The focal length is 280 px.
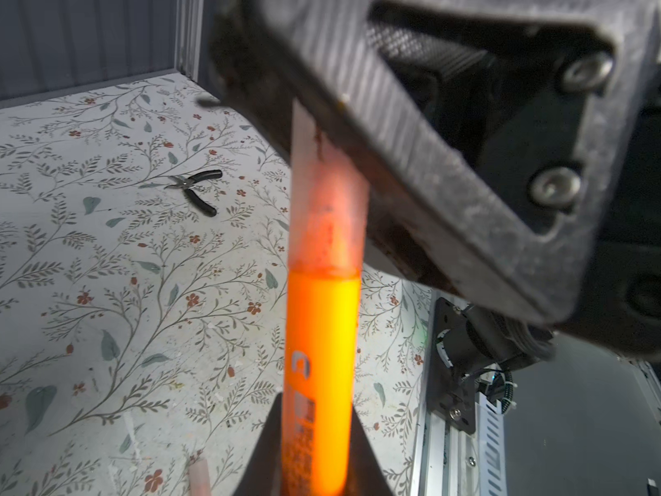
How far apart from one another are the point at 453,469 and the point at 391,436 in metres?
0.088

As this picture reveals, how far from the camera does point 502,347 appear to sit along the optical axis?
34.9 cm

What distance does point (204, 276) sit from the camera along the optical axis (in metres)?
0.351

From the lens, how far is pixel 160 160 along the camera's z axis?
1.429 ft

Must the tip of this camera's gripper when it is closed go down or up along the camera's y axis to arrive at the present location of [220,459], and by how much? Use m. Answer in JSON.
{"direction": "down", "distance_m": 0.133}

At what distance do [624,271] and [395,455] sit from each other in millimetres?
346

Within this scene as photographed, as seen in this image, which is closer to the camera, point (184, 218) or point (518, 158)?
point (518, 158)

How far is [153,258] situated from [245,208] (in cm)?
16.3

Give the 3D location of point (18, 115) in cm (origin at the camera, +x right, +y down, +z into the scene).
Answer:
(-45.0, -17.8, 36.7)

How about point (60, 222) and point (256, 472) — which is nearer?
point (256, 472)

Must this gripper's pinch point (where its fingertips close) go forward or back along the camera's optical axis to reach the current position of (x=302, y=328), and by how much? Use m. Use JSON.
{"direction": "back", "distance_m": 0.040}

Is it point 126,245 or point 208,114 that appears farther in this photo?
point 208,114

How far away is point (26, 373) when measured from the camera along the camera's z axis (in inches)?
8.78

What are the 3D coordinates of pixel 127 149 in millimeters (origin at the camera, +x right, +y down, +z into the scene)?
(-326, -148, 420)

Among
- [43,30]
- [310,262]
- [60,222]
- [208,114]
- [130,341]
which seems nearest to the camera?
[310,262]

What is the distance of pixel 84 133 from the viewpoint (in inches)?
15.77

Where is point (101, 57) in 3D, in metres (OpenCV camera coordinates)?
(-0.434, -0.337, 0.494)

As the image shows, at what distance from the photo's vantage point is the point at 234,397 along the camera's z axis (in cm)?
28.6

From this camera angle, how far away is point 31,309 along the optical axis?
0.249m

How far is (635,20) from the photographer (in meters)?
0.057

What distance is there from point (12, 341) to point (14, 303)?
38mm

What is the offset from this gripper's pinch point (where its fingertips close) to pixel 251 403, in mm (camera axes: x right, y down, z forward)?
(-76, 103, 197)

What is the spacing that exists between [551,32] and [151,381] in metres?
0.339

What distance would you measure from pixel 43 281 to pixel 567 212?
1.331ft

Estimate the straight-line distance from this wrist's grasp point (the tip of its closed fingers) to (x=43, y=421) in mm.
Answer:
270

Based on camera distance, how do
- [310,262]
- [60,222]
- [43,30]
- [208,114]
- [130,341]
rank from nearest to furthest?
[310,262], [130,341], [60,222], [43,30], [208,114]

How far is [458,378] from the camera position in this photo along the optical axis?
417 mm
